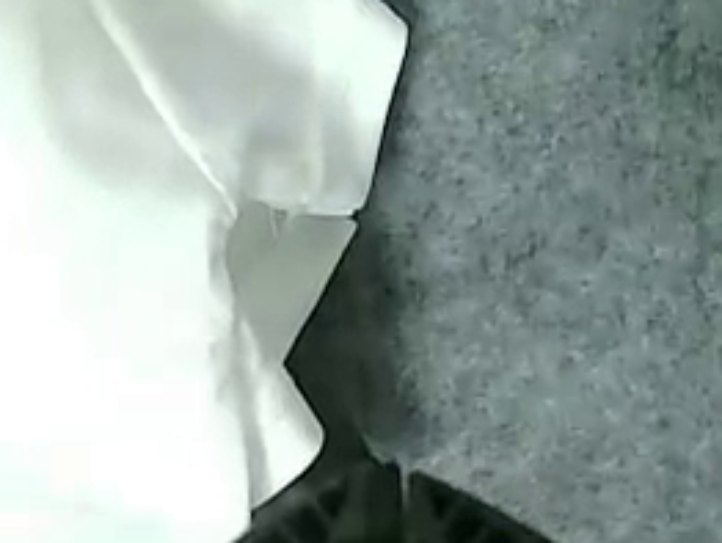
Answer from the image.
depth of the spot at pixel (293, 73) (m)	0.254
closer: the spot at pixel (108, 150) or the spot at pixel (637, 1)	spot at pixel (108, 150)
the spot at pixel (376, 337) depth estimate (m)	0.275
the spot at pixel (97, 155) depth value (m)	0.218
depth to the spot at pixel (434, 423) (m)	0.271
